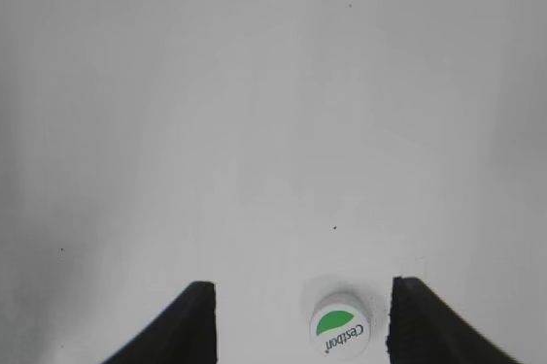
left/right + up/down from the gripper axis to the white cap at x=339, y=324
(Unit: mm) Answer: 19 mm right, then 74 mm down
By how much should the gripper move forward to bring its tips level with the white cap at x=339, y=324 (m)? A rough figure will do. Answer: 0.09 m
